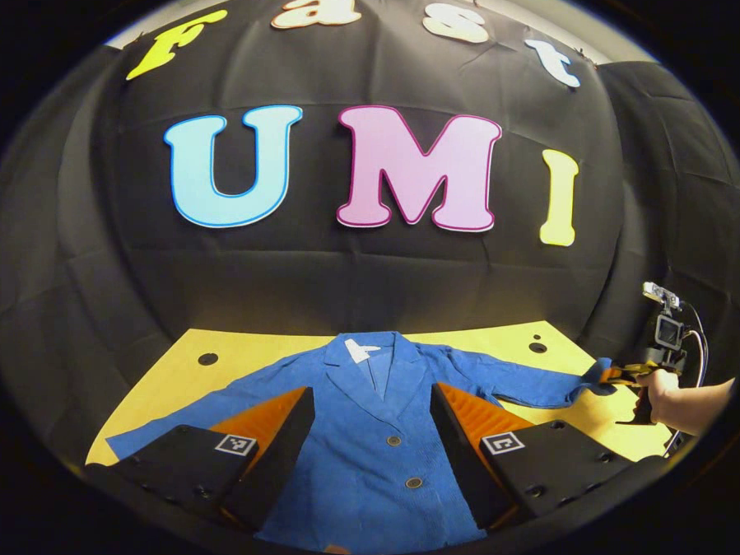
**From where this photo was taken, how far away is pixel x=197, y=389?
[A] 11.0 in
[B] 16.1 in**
[B]

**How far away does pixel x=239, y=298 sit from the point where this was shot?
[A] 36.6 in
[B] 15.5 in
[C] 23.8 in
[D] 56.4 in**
[C]

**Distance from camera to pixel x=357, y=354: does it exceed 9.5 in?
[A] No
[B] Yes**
[B]

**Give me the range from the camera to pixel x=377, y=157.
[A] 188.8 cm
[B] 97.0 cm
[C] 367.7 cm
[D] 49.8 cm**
[D]

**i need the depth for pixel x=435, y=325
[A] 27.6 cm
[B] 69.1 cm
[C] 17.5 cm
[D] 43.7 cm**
[B]

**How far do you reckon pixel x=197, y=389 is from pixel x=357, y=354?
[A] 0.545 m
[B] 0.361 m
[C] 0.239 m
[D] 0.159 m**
[B]

